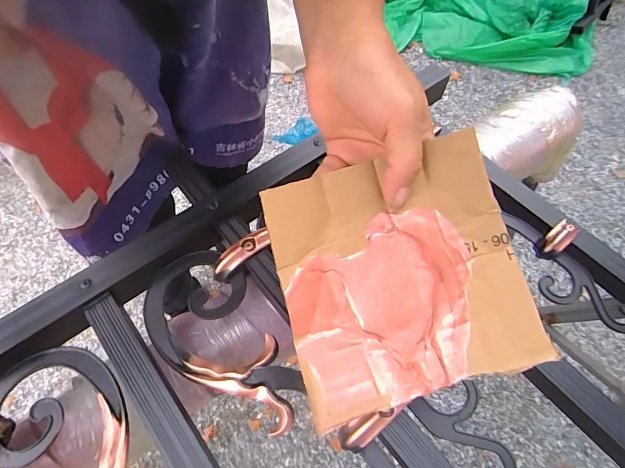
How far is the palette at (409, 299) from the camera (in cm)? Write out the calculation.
Edges: (293, 343), (522, 270)
Physical size ≈ 15.7 cm
Size in the image = √((522 - 293)² + (343 - 270)²) = 240 px
Focal length ≈ 370 px
Distance from the camera = focal length · physical size / size in the image = 370 · 15.7 / 240 = 24.2 cm
